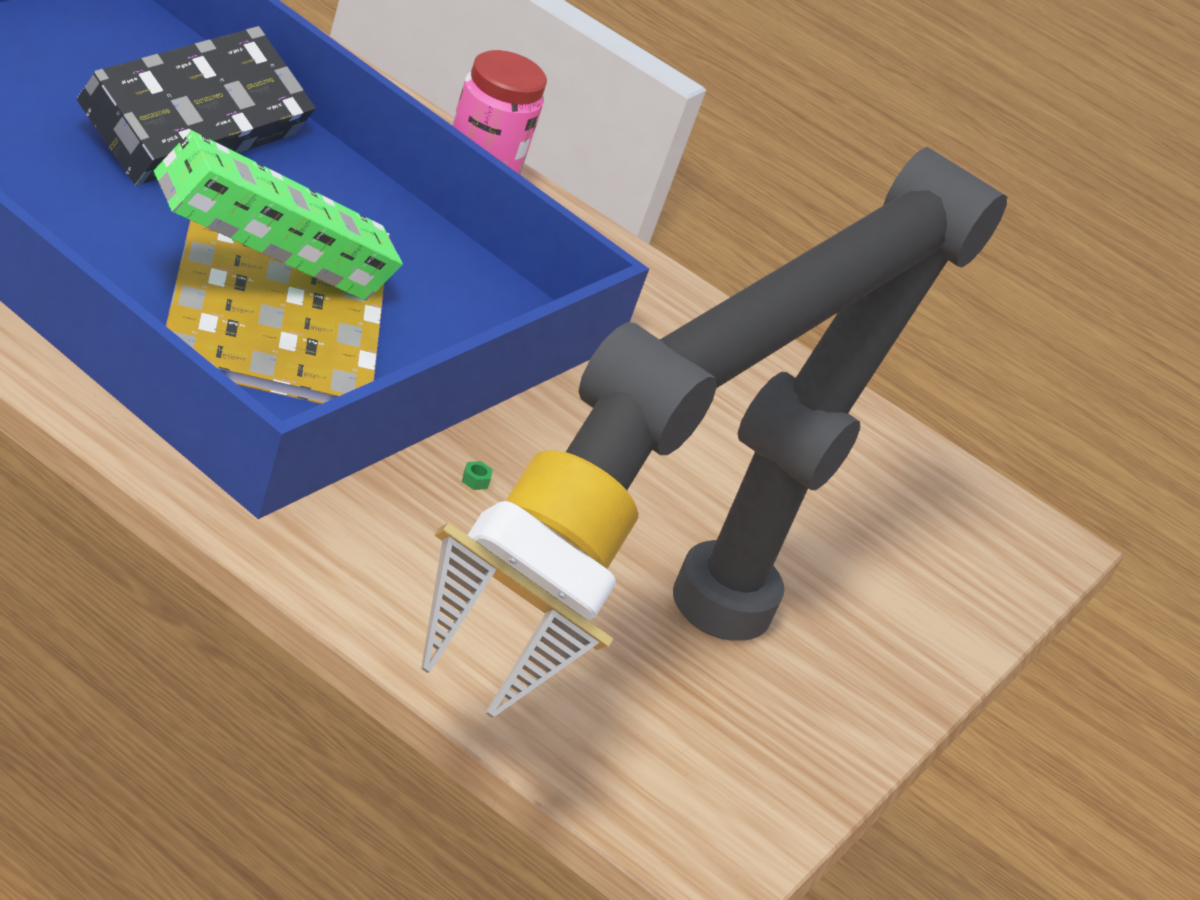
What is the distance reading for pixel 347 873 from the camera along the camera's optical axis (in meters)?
2.46

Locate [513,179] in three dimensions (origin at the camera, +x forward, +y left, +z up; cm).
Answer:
(187.9, 6.8, 21.4)

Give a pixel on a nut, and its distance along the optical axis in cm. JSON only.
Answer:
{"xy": [477, 475], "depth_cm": 168.0}

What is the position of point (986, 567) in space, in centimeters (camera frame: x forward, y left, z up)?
(179.3, -29.1, -8.8)

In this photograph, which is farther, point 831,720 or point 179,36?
point 179,36

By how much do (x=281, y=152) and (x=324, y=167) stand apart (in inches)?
1.46

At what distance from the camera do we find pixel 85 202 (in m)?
1.81

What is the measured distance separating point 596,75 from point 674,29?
0.80 meters

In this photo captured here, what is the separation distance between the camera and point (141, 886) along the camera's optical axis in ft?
7.76

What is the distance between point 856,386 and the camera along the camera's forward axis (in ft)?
5.07

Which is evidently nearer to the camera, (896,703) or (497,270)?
(896,703)

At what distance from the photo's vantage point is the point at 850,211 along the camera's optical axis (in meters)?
3.85

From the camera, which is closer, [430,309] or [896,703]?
[896,703]

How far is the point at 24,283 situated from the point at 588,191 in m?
1.88

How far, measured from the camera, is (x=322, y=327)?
5.759 feet

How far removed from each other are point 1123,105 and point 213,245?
3010 mm

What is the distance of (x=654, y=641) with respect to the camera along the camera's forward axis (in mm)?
1614

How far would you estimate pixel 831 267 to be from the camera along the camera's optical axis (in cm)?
145.8

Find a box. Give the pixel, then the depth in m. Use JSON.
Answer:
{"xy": [276, 216], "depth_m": 1.694}
